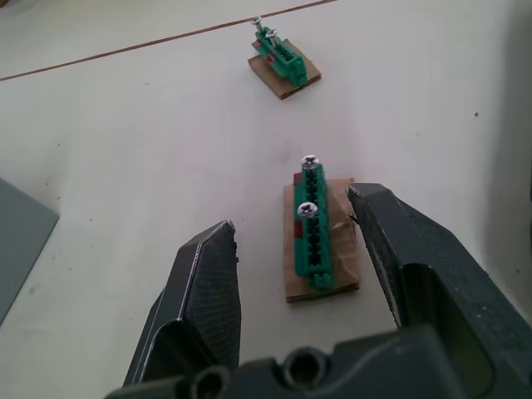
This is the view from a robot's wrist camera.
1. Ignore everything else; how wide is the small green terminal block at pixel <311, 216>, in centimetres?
About 1.1 cm
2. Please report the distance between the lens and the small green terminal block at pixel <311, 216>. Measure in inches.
About 4.0 in
